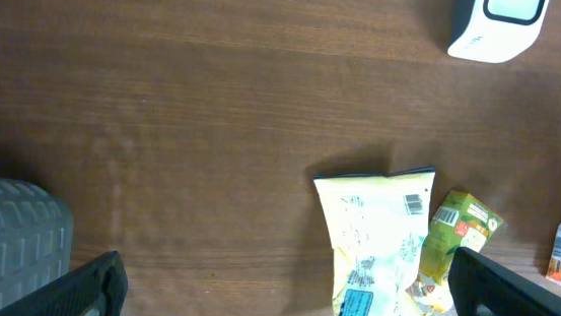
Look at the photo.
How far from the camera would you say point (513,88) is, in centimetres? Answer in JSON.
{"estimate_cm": 43.7}
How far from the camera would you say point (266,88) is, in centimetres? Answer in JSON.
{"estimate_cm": 40.9}
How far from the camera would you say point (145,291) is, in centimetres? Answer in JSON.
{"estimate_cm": 38.1}
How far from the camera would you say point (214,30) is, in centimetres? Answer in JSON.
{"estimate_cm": 40.8}
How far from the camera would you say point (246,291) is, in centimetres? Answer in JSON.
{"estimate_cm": 39.0}
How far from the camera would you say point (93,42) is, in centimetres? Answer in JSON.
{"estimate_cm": 39.5}
